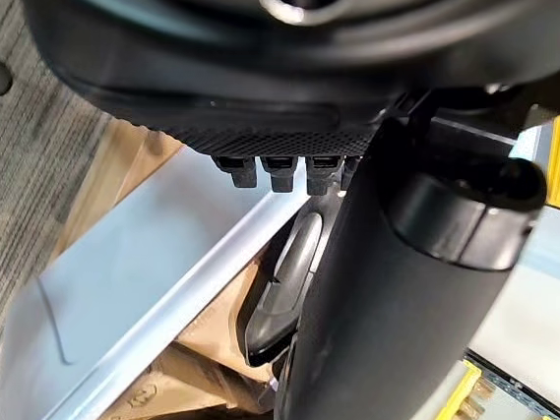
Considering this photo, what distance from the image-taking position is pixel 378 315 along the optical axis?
0.202 feet

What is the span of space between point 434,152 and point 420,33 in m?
0.02

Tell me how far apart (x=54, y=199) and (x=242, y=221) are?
472mm

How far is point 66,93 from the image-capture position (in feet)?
1.75

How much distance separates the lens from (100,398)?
245 millimetres

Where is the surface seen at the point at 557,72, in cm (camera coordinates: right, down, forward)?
(4.4, -2.2, 4.4)

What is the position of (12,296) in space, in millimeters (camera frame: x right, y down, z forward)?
(-507, 165, 600)

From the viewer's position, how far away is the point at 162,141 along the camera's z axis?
0.49 m

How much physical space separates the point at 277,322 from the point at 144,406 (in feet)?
0.63

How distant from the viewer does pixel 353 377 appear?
70 mm

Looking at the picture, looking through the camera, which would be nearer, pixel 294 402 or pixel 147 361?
pixel 294 402

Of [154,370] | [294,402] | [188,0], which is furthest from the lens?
[154,370]

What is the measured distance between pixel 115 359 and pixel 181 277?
3.12 inches

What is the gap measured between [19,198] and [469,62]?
2.275ft

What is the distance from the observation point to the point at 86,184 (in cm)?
56.7

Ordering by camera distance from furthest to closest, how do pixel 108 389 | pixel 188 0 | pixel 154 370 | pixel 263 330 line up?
1. pixel 263 330
2. pixel 154 370
3. pixel 108 389
4. pixel 188 0

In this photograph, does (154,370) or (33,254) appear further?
(33,254)

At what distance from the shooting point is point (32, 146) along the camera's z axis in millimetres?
534

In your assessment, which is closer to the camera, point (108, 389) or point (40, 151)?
point (108, 389)

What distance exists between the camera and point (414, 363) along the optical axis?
0.06 metres

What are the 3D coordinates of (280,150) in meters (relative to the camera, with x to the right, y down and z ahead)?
(0.001, -0.019, 0.094)

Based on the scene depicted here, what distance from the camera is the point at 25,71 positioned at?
1.634 ft

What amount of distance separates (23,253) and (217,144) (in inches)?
26.45
